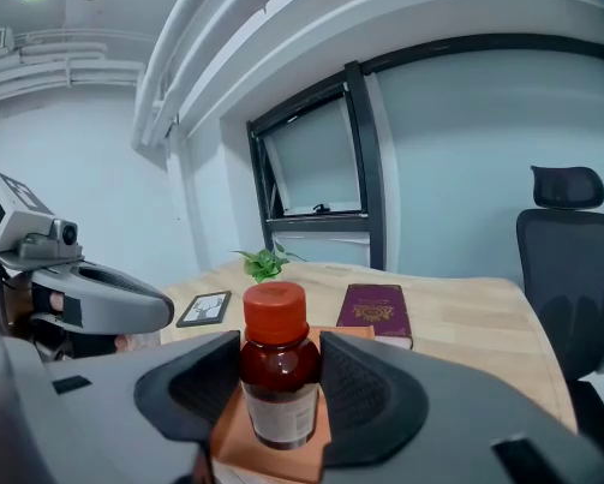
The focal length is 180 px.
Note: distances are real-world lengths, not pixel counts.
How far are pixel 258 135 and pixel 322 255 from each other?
1099mm

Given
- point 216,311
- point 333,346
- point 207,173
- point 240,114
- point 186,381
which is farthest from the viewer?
point 207,173

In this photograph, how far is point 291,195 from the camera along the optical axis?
1.525 metres

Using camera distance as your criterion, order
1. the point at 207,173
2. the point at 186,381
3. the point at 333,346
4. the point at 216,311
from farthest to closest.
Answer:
the point at 207,173 → the point at 216,311 → the point at 333,346 → the point at 186,381

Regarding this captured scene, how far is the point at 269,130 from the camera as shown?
127.3 cm

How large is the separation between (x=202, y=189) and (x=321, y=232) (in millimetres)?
1225

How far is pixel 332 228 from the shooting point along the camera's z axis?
1.179 meters

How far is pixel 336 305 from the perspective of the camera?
21.14 inches

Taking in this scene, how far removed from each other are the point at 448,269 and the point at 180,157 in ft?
7.570

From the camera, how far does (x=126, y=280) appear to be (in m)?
0.110

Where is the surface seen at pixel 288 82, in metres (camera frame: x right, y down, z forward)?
(-0.054, -0.979, 0.903)

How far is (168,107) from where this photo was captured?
101.1cm

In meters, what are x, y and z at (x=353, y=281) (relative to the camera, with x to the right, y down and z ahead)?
(0.195, 0.148, 0.671)

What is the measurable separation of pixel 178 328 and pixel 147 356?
1.910ft

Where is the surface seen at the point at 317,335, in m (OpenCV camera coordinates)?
(0.032, 0.177, 0.322)

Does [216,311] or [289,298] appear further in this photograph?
[216,311]

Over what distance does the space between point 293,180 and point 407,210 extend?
894mm

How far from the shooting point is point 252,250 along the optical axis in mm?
1485

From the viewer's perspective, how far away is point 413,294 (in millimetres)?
519

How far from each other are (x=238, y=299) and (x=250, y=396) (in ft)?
1.969

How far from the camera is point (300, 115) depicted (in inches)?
42.68

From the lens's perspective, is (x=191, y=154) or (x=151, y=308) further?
(x=191, y=154)

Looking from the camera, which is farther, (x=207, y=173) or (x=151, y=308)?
(x=207, y=173)
